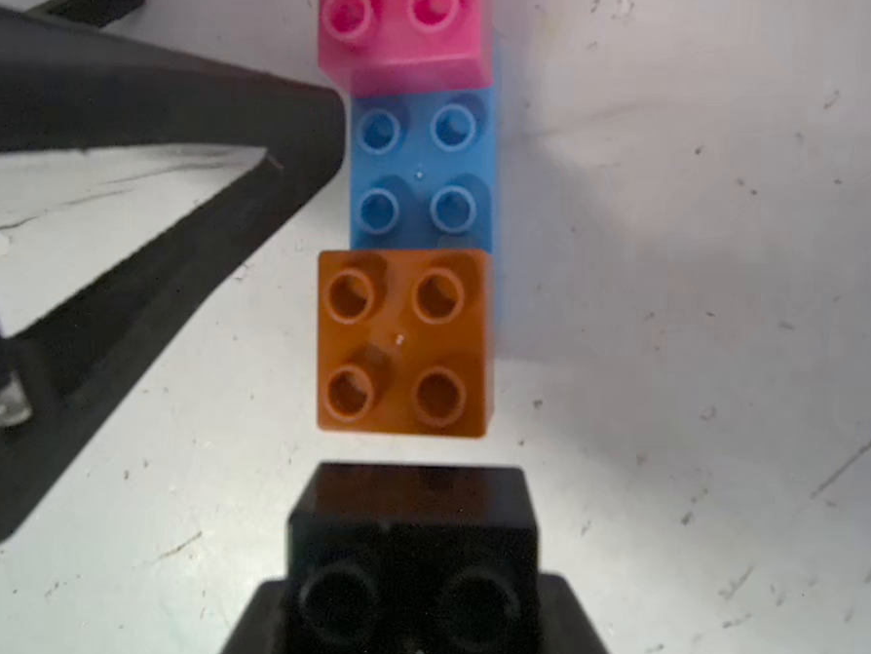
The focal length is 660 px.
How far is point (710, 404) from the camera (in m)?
0.143
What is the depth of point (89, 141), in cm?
7.7
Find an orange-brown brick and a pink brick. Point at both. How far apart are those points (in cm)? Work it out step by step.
Orange-brown brick: at (408, 362), depth ≈ 11.8 cm
Pink brick: at (401, 24), depth ≈ 12.1 cm
Difference in the image plane ≈ 5.7 cm
Depth difference = 12.1 − 11.8 = 0.3 cm
Distance = √(difference in the image plane² + depth difference²) = √(5.7² + 0.3²) = 5.7 cm
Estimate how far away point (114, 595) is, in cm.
17.2
